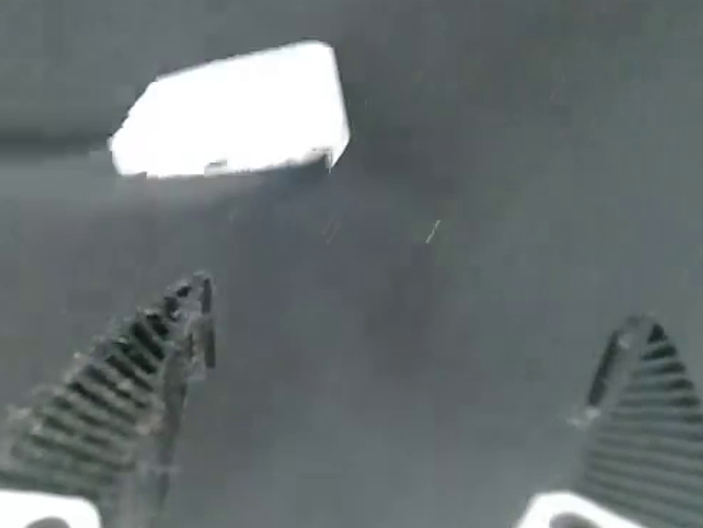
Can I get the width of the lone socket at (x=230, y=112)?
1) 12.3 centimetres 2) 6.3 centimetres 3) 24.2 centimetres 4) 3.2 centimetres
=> 4) 3.2 centimetres
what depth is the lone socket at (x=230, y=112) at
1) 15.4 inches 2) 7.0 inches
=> 2) 7.0 inches
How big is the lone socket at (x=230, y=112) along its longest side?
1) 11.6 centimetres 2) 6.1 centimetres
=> 2) 6.1 centimetres
